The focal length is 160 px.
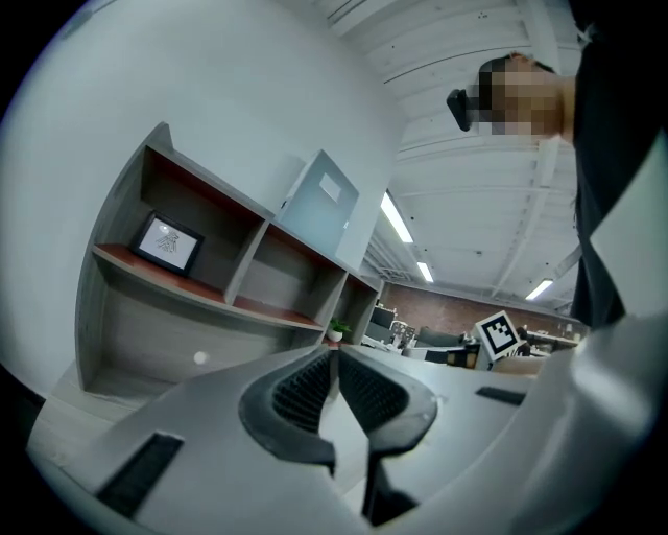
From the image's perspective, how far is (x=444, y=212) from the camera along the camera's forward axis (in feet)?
6.923

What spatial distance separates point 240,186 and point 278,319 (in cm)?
39.3

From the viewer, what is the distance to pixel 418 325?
4.910 metres

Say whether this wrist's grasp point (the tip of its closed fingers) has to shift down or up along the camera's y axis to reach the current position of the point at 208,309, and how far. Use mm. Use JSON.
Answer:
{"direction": "down", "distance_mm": 68}

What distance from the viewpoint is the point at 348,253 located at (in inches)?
29.75

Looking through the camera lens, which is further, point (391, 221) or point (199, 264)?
point (391, 221)

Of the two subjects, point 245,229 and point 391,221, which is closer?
point 245,229

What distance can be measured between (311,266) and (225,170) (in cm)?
43.1

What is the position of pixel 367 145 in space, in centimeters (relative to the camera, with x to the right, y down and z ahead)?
(19.5, -70.4, 77.0)

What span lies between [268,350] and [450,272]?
16.017 ft

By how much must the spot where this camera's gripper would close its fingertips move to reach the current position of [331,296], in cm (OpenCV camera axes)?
(-1.8, 4.8, 43.2)

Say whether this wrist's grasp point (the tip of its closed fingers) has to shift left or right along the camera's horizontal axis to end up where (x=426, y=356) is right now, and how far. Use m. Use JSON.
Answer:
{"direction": "right", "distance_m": 0.135}

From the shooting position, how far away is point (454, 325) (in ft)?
13.598

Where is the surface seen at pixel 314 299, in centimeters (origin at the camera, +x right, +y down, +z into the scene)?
(-7.4, 12.2, 58.7)

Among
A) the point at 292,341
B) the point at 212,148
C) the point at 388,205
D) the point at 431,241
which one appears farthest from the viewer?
the point at 431,241

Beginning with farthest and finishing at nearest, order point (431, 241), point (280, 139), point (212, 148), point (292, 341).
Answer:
point (431, 241), point (292, 341), point (280, 139), point (212, 148)

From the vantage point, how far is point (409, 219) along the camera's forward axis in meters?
2.695

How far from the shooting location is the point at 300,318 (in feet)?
1.645

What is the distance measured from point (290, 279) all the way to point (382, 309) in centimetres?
257.6

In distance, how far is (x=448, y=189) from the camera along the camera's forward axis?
1.683 m

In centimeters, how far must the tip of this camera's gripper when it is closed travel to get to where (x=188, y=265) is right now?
42.4

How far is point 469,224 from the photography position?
202.6cm

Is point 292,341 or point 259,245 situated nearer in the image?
point 259,245

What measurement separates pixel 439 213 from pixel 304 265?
2553 mm

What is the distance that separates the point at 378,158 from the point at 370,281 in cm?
76.8

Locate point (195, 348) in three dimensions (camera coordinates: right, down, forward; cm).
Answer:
(-41.1, 24.2, 34.7)

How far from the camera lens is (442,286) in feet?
15.597
